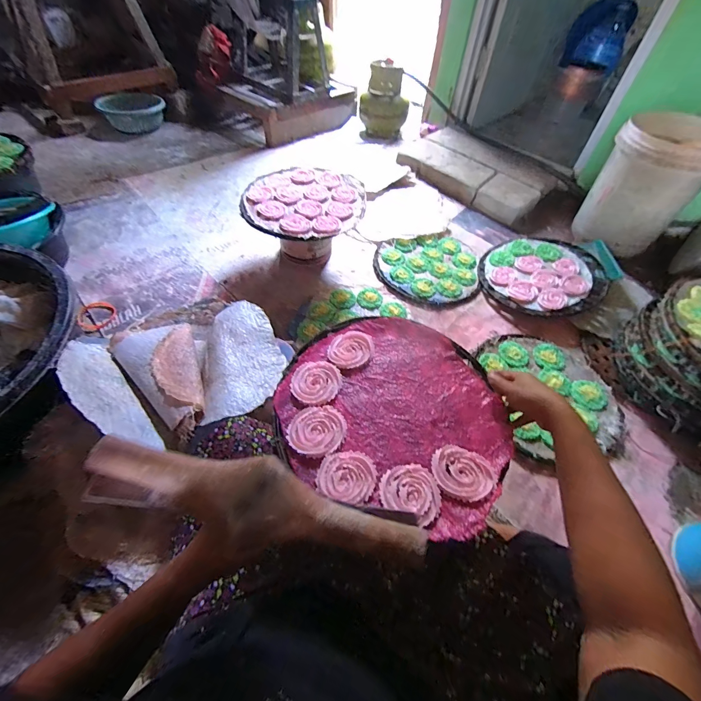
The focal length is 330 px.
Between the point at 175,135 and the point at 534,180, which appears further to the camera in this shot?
the point at 175,135

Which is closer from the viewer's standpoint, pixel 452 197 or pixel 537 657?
pixel 537 657

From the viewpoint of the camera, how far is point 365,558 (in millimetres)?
500

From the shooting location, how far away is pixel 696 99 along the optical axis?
3.740 ft

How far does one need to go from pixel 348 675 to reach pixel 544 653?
25.8 cm

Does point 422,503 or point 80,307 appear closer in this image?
point 422,503

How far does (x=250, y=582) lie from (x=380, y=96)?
2.032m

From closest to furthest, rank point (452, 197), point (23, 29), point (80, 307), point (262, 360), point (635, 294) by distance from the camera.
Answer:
point (262, 360) → point (80, 307) → point (635, 294) → point (452, 197) → point (23, 29)

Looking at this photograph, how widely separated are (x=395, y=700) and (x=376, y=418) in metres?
0.333

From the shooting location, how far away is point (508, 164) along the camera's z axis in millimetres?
1533

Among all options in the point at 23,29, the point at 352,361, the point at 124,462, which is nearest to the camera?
the point at 124,462

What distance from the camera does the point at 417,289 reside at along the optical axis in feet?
3.530

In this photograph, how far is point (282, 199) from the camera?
3.221 feet

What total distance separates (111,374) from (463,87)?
198.6cm

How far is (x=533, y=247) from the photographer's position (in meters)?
1.153

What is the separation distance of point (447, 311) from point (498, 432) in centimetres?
57.8

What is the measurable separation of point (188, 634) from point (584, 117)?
2.855 meters

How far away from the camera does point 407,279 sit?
1096mm

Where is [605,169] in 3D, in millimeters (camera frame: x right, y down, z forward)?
(913, -647, 1186)

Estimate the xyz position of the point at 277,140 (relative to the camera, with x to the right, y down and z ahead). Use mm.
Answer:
(-365, -1045, 1652)

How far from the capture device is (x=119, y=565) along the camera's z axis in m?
0.575

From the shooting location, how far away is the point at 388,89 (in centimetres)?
171.9

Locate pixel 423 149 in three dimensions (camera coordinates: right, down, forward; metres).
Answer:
(0.343, -0.946, 1.563)
